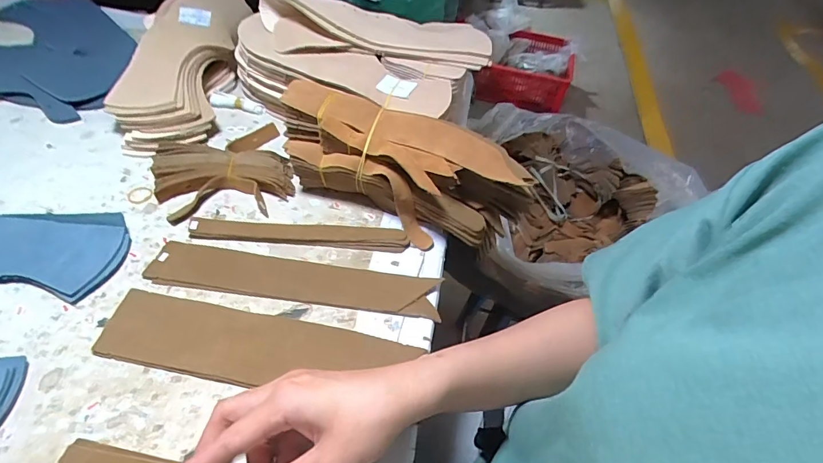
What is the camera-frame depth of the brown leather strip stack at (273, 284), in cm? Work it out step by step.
Edge pixels: (146, 268), (436, 309)
True size across the line of sight ≈ 24.8 cm
Size in the image = sqrt((436 - 146)^2 + (309 - 268)^2) = 293 px
Focal length ≈ 440 px
Depth = focal length * true size / size in the image = 440 * 24.8 / 293 = 37.2 cm
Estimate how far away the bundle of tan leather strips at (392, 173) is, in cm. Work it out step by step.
Edge pixels: (284, 90), (526, 209)
True size across the line of sight ≈ 25.4 cm
Size in the image = sqrt((526 - 284)^2 + (209 - 90)^2) = 270 px
Depth = focal length * true size / size in the image = 440 * 25.4 / 270 = 41.4 cm
